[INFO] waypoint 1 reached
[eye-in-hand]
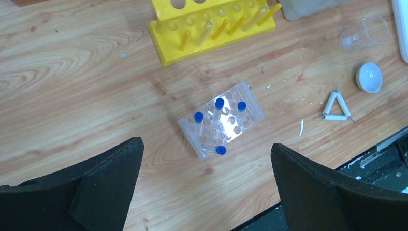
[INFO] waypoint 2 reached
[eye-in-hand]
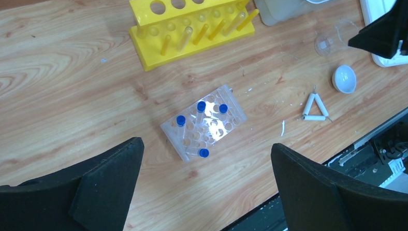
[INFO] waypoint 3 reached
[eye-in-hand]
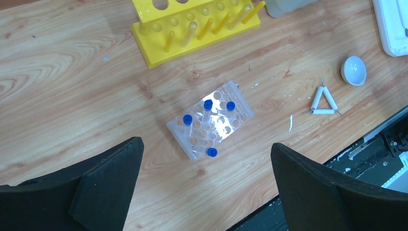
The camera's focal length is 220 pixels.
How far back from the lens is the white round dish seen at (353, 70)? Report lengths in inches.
Approximately 19.0 inches
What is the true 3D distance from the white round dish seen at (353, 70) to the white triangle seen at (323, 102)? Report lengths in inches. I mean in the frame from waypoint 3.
Approximately 4.0 inches
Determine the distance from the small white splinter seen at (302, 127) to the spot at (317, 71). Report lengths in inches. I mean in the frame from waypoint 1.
Approximately 4.9 inches
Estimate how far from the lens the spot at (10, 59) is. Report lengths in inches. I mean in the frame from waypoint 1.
Approximately 13.2 inches
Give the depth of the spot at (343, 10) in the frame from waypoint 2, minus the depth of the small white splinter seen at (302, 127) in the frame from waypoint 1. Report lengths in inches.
3.9 inches
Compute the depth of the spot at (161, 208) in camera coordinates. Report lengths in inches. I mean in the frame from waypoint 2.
Approximately 14.9 inches
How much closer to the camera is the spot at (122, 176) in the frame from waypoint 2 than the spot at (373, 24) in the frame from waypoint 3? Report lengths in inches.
16.5 inches
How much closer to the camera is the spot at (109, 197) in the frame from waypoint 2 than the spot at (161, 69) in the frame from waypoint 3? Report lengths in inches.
11.2 inches
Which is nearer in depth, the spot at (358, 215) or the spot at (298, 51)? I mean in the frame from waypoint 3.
The spot at (358, 215)
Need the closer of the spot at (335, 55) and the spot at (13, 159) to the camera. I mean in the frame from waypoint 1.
The spot at (13, 159)
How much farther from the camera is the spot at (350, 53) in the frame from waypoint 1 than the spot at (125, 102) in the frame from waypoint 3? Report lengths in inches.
4.8 inches
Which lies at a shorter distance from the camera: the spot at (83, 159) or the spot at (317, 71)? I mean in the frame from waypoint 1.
The spot at (83, 159)
